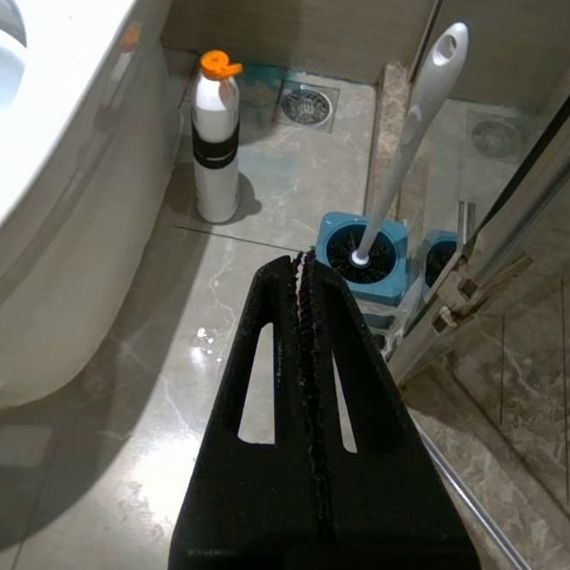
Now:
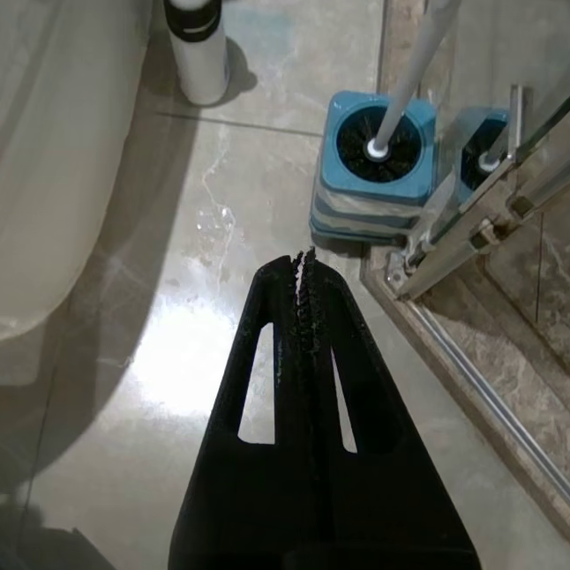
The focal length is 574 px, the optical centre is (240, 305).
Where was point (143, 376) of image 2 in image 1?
[139, 450]
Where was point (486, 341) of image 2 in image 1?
[455, 435]
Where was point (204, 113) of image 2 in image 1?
[215, 229]
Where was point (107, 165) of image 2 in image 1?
[129, 263]
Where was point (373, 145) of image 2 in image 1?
[356, 254]
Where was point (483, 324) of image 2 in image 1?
[453, 420]
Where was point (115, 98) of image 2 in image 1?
[142, 209]
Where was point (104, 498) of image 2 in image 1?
[91, 567]
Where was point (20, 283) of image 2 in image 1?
[44, 351]
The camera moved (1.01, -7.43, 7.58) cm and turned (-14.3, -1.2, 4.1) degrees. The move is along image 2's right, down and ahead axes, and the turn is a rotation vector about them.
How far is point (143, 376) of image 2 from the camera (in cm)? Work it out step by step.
Same point in image 1: (139, 450)
Lens distortion: small
With the camera's turn undone = (139, 450) rotated by (14.3, 1.2, -4.1) degrees = (160, 310)
Disparity in y = 310 - 376 = -66 px
Pixels from centre = 310 - 305 = 5 px
Depth = (focal length * move down - pixels from centre * move ahead) / disparity = (574 * (-7.43) - 5 * 7.58) / (-66) = (-4264.82 - 37.9) / (-66) = -4302.72 / (-66) = 65.2 cm
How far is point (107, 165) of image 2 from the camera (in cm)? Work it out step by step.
Same point in image 1: (129, 263)
Lens distortion: small
With the camera's turn undone = (129, 263) rotated by (14.3, 1.2, -4.1) degrees = (128, 122)
Disparity in y = 122 - 165 = -43 px
Pixels from centre = 122 - 305 = -183 px
Depth = (focal length * move down - pixels from centre * move ahead) / disparity = (574 * (-7.43) - (-183) * 7.58) / (-43) = (-4264.82 - (-1387.14)) / (-43) = -2877.68 / (-43) = 66.9 cm
